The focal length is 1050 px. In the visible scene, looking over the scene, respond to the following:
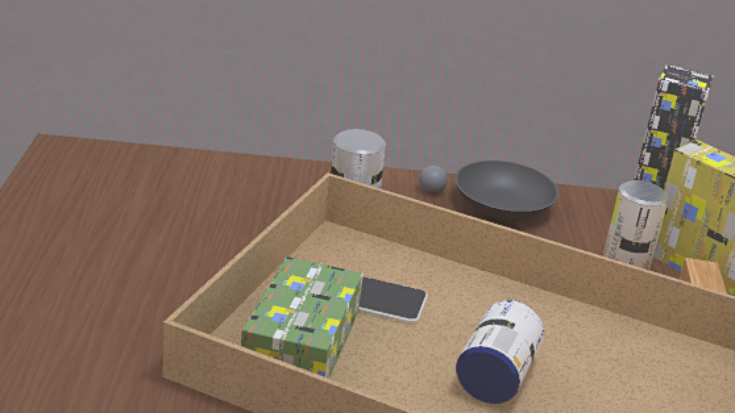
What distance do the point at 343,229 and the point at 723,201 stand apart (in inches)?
20.25

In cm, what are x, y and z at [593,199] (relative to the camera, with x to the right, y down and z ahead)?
(35.1, -1.1, 161.9)

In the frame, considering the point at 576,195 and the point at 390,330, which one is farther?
the point at 576,195

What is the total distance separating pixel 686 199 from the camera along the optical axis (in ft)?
4.64

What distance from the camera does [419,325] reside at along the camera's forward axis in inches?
50.63

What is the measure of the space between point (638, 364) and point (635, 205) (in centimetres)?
22.5

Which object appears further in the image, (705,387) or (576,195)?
(576,195)

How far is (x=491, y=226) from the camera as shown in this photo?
1.37 metres

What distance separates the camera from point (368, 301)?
4.279ft

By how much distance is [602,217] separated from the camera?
1.57m

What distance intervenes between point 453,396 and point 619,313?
29.6 centimetres

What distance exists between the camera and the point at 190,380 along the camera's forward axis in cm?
114.8

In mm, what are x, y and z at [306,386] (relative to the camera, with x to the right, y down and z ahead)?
(-63, 184, 1080)

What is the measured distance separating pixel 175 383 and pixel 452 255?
434mm

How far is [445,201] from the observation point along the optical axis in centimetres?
156.5

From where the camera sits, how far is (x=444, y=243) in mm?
1413

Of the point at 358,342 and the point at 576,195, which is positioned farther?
the point at 576,195
